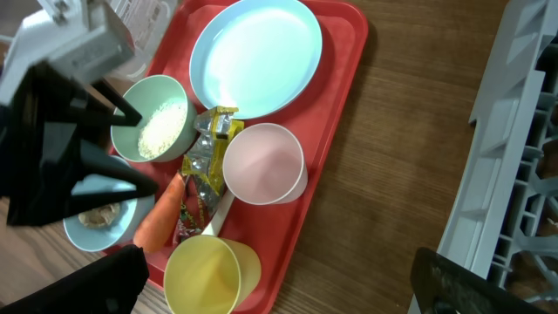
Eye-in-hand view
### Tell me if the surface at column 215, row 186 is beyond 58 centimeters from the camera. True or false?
false

